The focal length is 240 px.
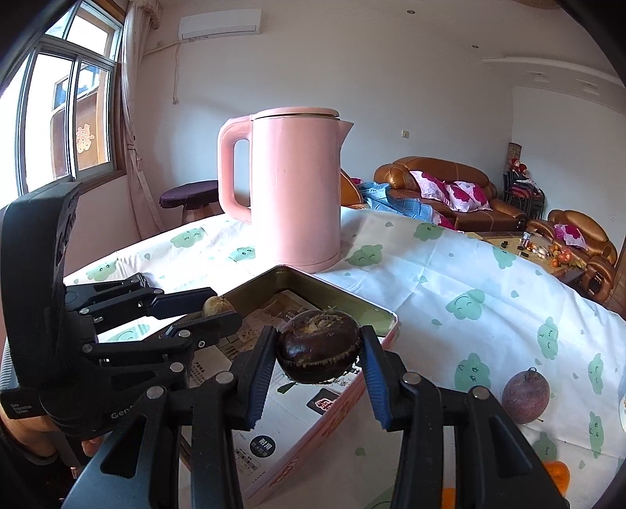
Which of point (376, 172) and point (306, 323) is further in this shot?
point (376, 172)

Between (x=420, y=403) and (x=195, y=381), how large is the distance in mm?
195

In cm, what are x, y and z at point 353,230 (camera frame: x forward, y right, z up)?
(42.0, 6.7, 7.0)

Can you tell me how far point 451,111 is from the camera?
7.711 ft

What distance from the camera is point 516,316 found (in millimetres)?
242

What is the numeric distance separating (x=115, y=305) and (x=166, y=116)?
8.269 ft

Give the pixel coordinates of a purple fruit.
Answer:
(525, 397)

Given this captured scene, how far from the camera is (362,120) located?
2.229 meters

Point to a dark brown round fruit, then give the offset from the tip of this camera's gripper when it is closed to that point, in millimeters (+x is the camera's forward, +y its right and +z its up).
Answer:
(318, 351), offset (-32, 0, 2)

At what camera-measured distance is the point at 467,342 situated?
0.743 ft

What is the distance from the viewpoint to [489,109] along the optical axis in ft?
7.895

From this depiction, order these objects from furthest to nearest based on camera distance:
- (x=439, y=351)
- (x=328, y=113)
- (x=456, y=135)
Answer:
1. (x=456, y=135)
2. (x=328, y=113)
3. (x=439, y=351)

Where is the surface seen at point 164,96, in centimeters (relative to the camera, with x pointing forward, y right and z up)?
(152.2, -147.5, 168.4)

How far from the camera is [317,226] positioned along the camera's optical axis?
325 millimetres

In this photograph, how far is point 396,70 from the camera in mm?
1969

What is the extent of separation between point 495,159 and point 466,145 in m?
0.841

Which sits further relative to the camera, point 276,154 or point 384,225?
point 384,225

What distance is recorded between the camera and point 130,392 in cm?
7.2

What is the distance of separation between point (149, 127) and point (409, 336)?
2.672 metres
